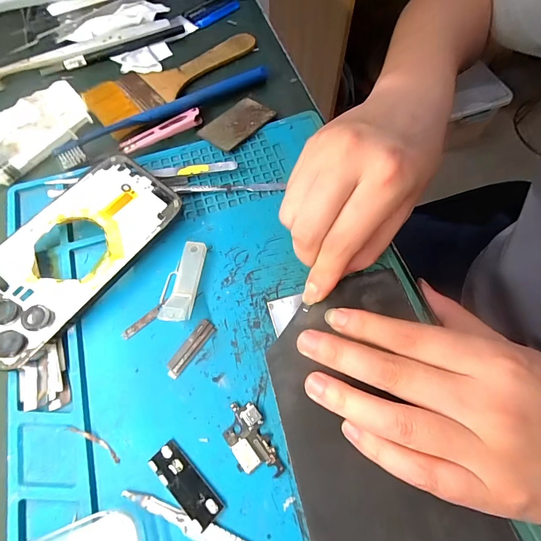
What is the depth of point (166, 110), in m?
0.270
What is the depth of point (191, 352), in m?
0.202
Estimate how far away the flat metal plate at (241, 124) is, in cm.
27.7
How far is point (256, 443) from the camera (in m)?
0.179
